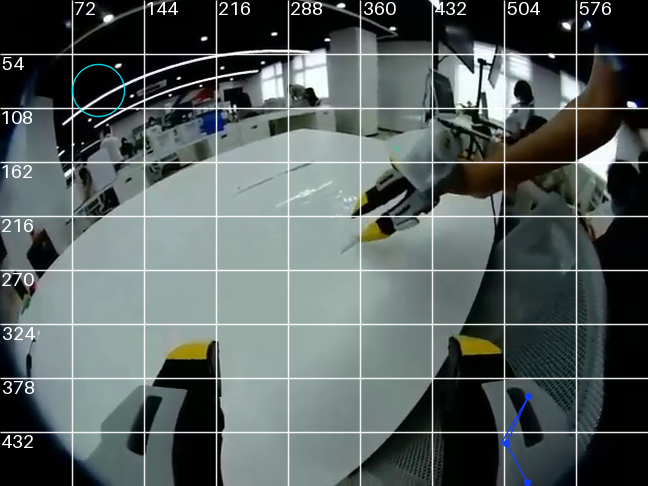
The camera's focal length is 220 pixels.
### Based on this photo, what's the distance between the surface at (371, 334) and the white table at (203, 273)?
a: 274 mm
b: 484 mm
a

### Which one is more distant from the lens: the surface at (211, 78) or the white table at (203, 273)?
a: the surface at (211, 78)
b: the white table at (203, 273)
a

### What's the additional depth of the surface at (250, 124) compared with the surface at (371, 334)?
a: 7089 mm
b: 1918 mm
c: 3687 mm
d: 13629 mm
b

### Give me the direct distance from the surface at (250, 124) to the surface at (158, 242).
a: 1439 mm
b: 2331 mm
b

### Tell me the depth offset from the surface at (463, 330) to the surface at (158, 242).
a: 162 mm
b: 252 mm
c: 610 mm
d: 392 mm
a

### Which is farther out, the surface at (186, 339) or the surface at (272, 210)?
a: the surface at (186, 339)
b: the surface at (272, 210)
b

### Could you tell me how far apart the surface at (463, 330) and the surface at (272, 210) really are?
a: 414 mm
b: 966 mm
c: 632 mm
a

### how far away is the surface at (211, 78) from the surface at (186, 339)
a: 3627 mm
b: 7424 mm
b

